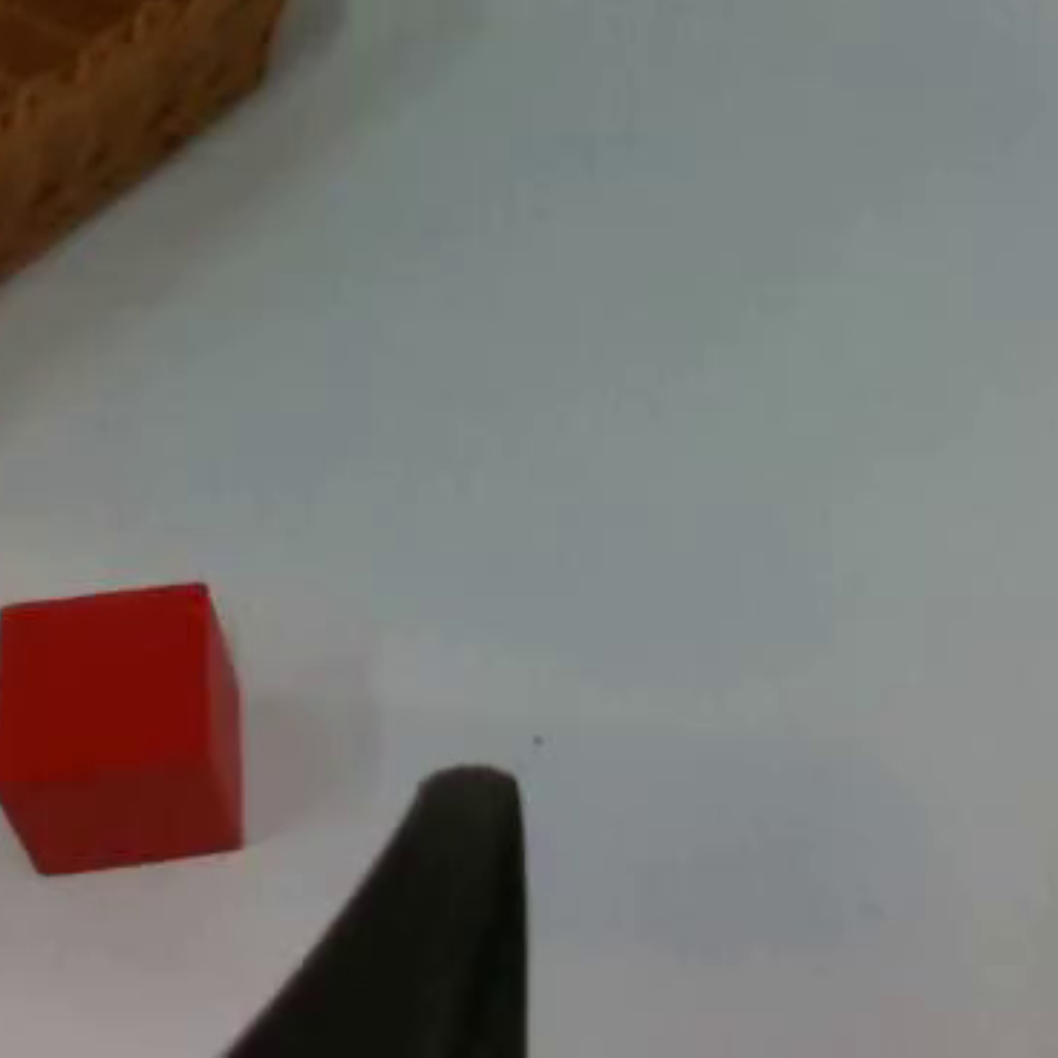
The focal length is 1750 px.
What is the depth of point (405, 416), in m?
0.518
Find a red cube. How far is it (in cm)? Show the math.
Location: (119, 730)
Edge pixels: (96, 596), (130, 864)
Apparent size = √((130 - 96)² + (864 - 596)²) = 270 px
Real size ≈ 6.5 cm
Depth = focal length · real size / apparent size = 1750 · 6.5 / 270 = 42.1 cm
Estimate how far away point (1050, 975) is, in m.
0.406
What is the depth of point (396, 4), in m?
0.650
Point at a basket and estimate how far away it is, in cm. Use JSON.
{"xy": [27, 154], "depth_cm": 51.4}
